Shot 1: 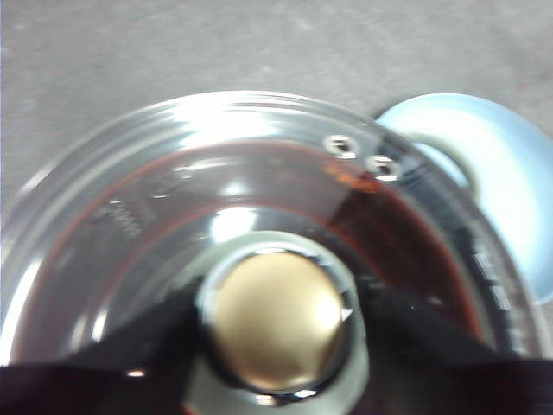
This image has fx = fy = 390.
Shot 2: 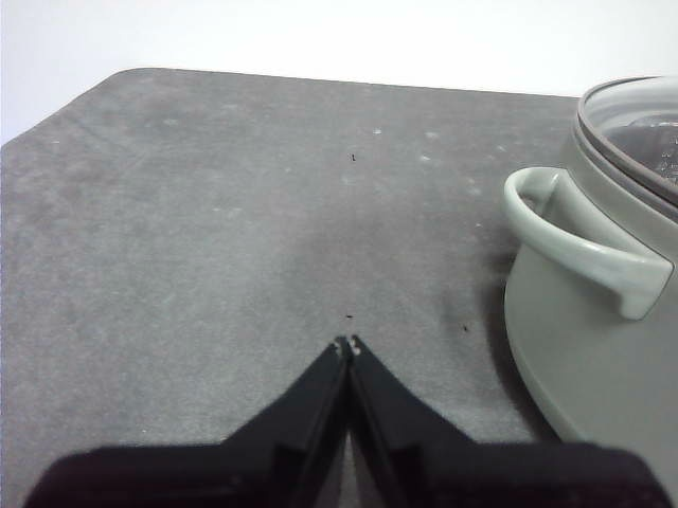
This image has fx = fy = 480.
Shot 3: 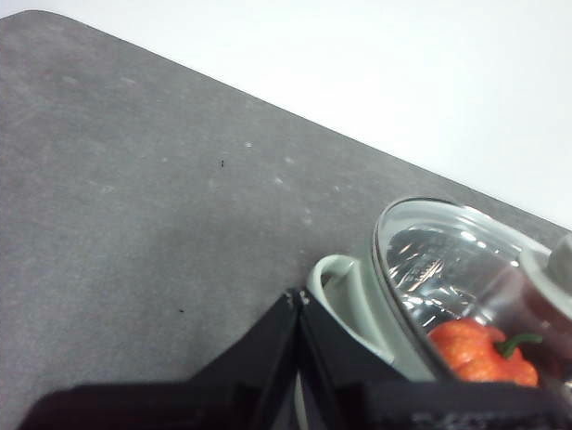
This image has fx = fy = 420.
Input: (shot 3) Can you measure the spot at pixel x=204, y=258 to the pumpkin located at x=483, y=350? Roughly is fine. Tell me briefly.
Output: approx 9 inches
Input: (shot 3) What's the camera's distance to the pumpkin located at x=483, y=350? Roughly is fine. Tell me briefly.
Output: 11 inches.
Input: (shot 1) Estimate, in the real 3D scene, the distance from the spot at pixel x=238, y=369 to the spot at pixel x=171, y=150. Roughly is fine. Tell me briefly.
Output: approx 5 inches
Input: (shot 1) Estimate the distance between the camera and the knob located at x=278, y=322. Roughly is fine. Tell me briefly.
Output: 4 inches.
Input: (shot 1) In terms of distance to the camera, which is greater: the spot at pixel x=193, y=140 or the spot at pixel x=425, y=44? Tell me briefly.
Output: The spot at pixel x=425, y=44 is the farther one.
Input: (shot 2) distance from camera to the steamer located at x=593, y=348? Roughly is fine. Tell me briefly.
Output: It's 8 inches away.
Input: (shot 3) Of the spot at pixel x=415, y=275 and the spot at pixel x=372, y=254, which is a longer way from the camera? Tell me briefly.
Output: The spot at pixel x=415, y=275 is further.
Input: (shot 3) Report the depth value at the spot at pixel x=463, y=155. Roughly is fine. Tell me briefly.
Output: The depth is 34 inches.
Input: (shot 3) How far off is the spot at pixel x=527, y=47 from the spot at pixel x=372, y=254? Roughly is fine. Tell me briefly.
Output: They're about 26 inches apart.
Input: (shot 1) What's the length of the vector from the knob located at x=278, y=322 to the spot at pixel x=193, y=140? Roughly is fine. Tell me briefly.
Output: Approximately 5 inches.
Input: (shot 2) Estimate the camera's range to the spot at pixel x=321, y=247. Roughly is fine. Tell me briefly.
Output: Around 14 inches.
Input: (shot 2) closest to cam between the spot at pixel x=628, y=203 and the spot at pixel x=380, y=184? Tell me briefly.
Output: It's the spot at pixel x=628, y=203.
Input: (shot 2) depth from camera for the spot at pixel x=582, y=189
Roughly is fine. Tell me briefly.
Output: Depth: 8 inches.
